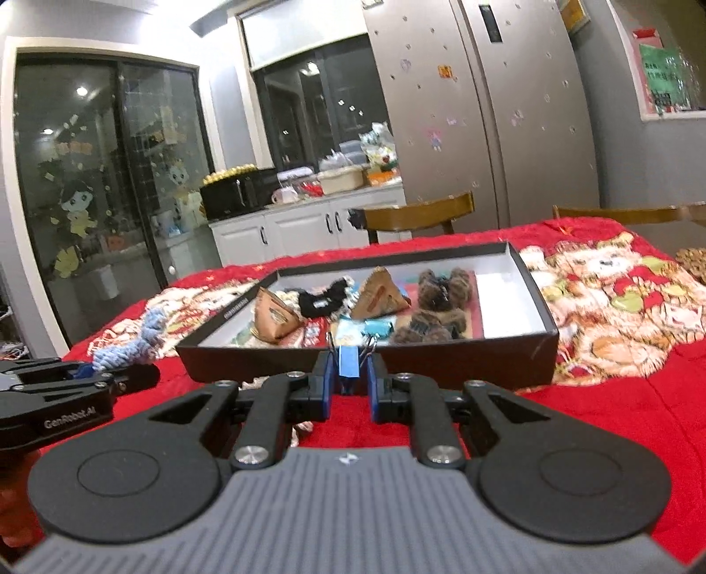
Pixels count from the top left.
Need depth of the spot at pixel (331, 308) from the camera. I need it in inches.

13.6 in

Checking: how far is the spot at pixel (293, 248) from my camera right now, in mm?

2042 mm

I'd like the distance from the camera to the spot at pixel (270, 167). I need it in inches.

92.8 in

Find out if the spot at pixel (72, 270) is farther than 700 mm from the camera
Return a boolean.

true

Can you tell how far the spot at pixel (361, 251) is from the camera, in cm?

61.4 cm

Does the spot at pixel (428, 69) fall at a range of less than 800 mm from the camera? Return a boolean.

false

